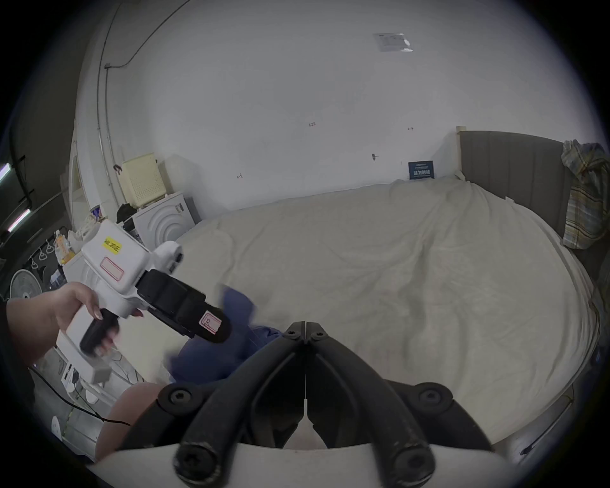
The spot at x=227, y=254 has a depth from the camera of 25.6 in.
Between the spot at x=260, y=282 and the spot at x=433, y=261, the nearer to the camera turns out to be the spot at x=433, y=261.
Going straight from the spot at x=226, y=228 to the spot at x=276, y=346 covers 38.9 in.
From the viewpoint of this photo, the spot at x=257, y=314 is 14.4 in away.
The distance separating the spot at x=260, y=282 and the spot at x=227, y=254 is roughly 10.6 in.
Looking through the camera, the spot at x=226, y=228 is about 37.7 in away.
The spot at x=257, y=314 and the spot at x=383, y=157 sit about 44.0 in from each other.
